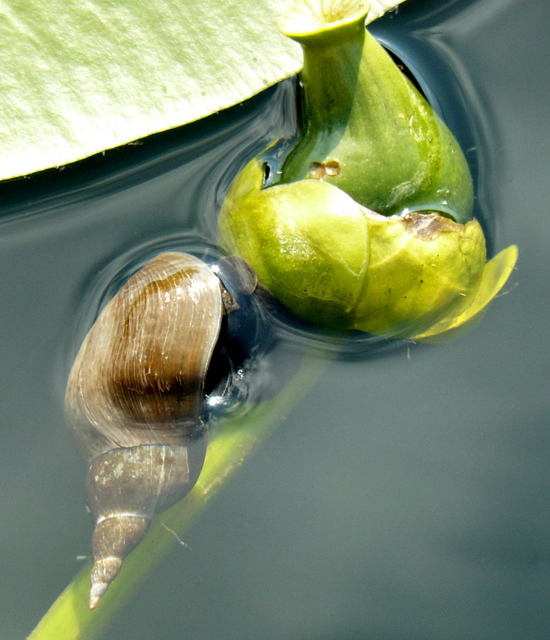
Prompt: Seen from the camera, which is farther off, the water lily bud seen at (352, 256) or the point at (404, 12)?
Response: point at (404, 12)

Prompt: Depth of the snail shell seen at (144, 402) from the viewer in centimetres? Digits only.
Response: 12.2

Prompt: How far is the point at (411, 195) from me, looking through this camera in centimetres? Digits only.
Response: 11.6

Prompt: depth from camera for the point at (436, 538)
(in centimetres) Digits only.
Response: 13.0

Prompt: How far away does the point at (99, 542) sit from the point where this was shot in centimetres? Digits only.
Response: 12.6

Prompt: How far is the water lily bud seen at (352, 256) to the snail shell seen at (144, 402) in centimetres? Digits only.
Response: 3.5

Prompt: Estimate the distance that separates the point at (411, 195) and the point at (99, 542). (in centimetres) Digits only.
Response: 6.4

